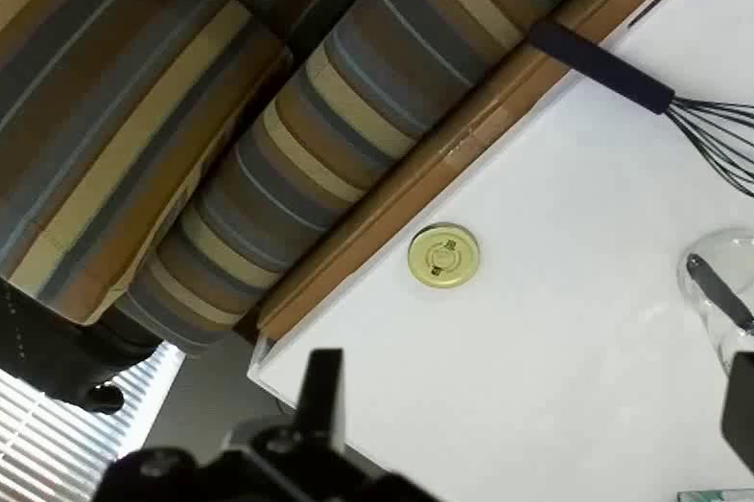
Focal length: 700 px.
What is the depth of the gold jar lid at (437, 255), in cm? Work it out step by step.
True span ≈ 6.5 cm
Edge pixels: (409, 255), (479, 255)
Span in the image = 479 - 409 = 70 px
Depth = focal length · true span / span in the image = 700 · 6.5 / 70 = 65.0 cm
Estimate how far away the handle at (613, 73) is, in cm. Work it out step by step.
True span ≈ 12.4 cm
Edge pixels: (532, 28), (668, 103)
Span in the image = √((668 - 532)² + (103 - 28)²) = 155 px
Depth = focal length · true span / span in the image = 700 · 12.4 / 155 = 56.0 cm
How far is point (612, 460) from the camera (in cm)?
80.5
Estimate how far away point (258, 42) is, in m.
0.744
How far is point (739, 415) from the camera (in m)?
0.153
